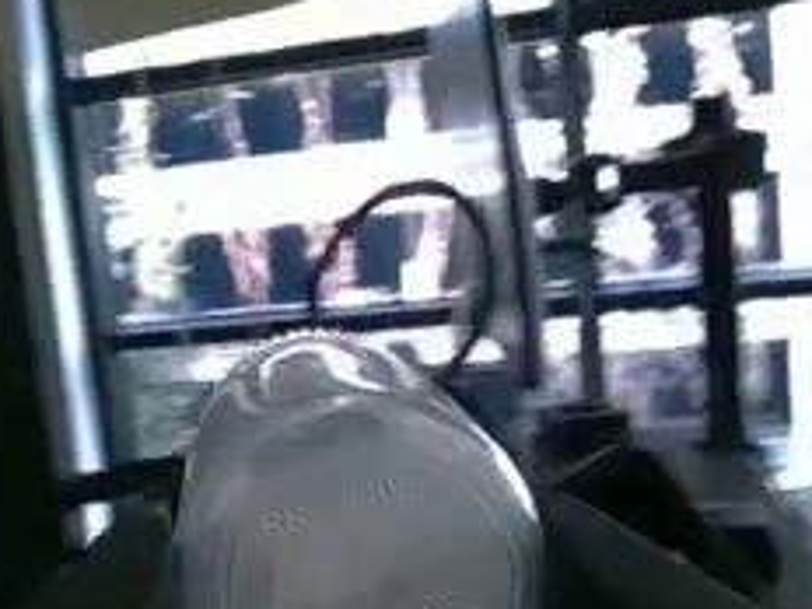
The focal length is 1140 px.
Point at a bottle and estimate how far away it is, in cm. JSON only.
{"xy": [355, 530], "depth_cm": 9.5}
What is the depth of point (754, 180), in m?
1.104
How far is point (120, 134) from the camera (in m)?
3.598
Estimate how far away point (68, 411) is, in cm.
356.6
